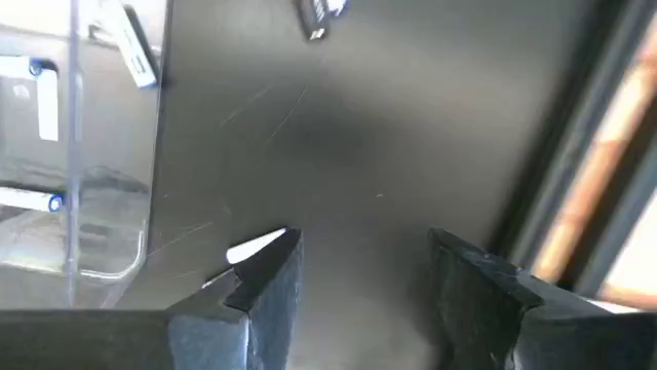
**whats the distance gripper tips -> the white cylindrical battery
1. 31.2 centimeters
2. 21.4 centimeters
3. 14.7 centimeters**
2

